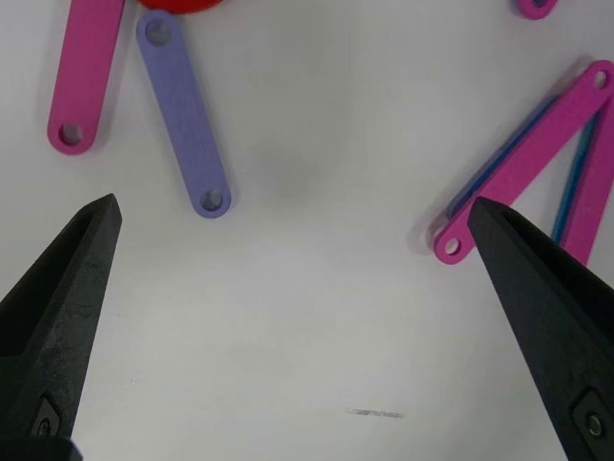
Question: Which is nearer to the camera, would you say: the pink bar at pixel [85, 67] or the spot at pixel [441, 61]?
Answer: The pink bar at pixel [85, 67].

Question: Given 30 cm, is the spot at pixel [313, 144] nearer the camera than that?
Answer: Yep.

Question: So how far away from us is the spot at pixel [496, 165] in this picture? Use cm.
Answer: Approximately 24.0 cm.

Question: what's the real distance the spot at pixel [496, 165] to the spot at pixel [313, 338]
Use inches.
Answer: Approximately 5.1 in.

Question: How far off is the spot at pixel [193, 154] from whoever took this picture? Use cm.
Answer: Approximately 19.2 cm.

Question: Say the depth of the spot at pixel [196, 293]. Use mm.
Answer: Approximately 211 mm.

